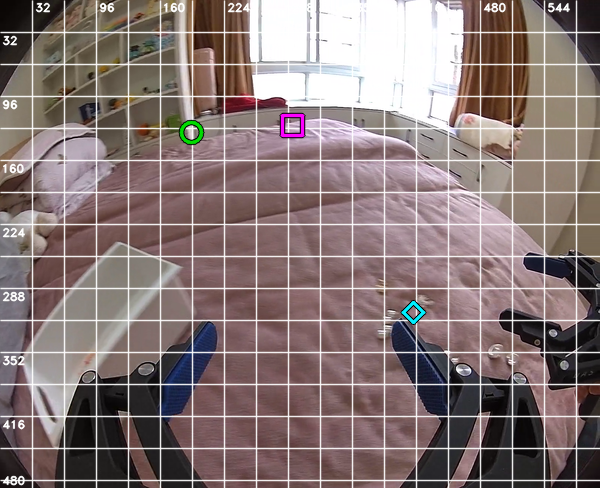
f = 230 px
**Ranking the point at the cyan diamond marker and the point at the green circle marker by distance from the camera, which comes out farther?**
the point at the green circle marker

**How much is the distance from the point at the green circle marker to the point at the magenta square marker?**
about 28.6 inches

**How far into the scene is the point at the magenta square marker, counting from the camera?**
about 43.9 inches

